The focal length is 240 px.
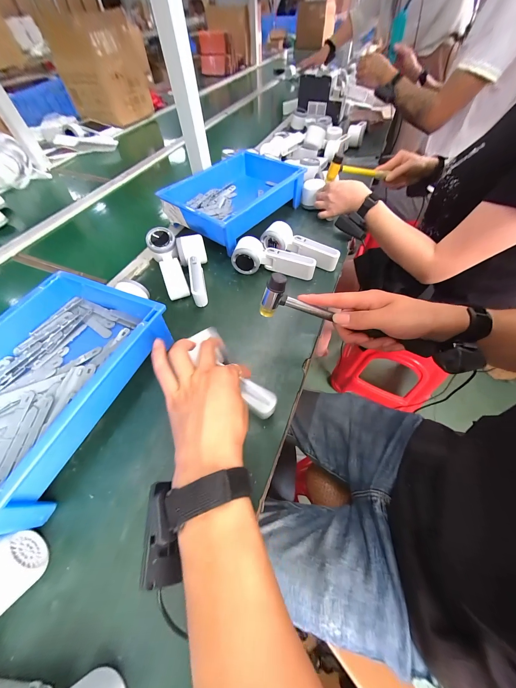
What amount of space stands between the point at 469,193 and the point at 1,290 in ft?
3.549

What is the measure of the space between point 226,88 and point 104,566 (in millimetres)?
2788

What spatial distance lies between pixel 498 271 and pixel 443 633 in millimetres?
612

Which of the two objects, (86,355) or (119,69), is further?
(119,69)

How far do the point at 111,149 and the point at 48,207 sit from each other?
381 mm

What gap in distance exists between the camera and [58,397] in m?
0.314

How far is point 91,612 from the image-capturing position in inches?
9.41

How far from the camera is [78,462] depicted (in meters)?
0.314

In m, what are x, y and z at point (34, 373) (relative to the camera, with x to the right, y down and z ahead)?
(-0.320, 0.042, 0.339)

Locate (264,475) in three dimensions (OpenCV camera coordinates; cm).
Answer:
(0.9, 16.8, 30.0)

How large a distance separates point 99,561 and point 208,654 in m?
0.202

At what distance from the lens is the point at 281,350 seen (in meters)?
0.403

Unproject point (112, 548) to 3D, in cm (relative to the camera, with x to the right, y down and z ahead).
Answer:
(-16.4, 23.0, 26.5)

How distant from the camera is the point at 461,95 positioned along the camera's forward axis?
2.362ft

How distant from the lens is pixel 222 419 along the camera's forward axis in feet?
0.716

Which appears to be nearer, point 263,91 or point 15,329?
point 15,329

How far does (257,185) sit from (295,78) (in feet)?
5.313

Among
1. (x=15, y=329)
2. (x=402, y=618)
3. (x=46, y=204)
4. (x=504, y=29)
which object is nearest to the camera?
(x=402, y=618)

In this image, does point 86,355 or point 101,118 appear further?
point 101,118

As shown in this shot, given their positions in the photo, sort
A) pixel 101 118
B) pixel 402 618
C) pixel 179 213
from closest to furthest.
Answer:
1. pixel 402 618
2. pixel 179 213
3. pixel 101 118

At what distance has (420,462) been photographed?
38.4 cm

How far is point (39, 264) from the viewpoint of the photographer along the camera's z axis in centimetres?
56.0

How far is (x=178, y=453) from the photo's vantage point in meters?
0.207
